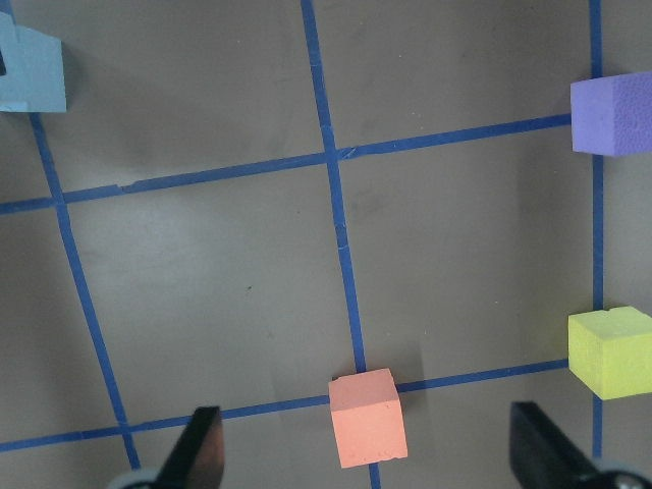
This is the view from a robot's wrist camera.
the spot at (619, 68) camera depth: 0.406 metres
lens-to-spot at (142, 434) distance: 0.481 metres
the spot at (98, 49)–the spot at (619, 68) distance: 0.442 metres
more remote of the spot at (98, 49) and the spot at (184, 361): The spot at (184, 361)
